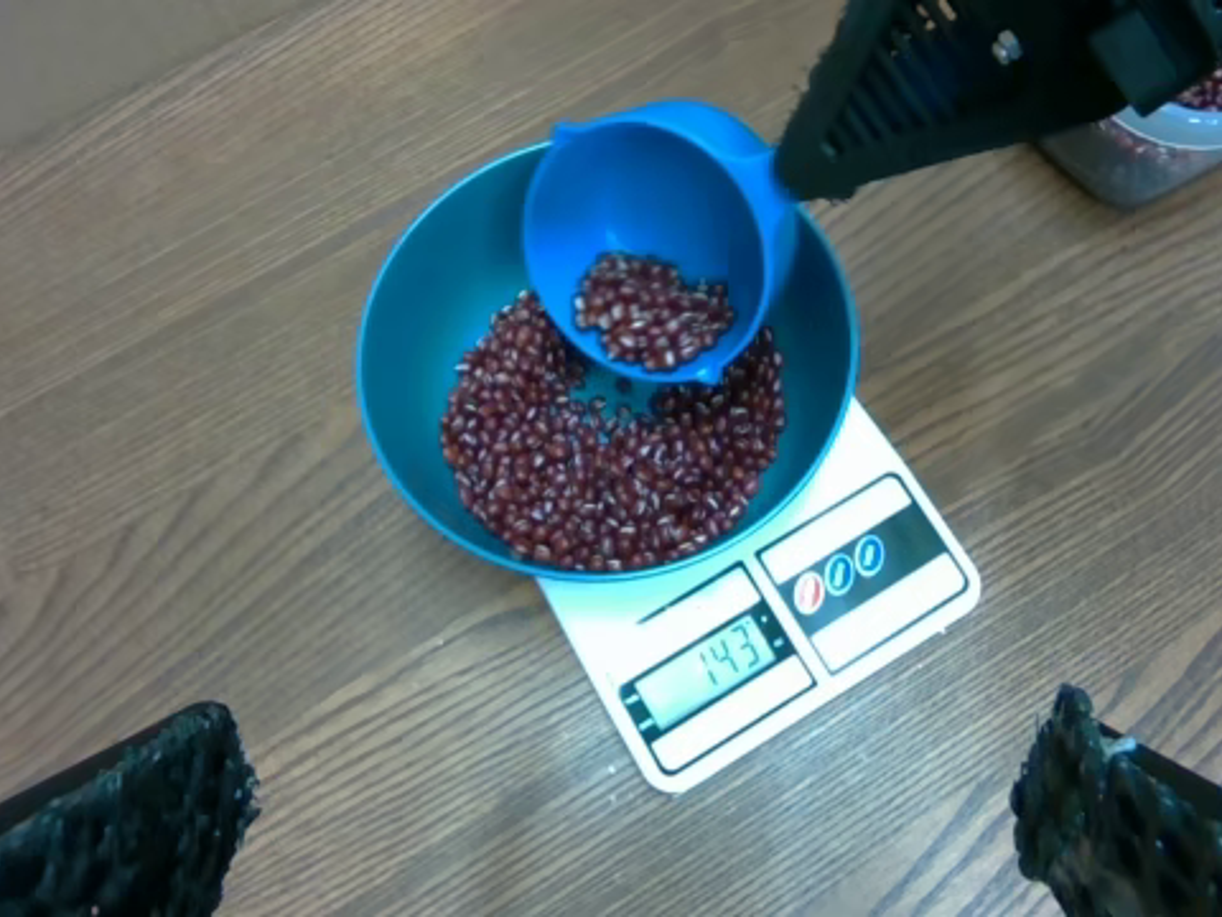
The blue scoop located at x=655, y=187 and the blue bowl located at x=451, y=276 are 9.0 cm apart.
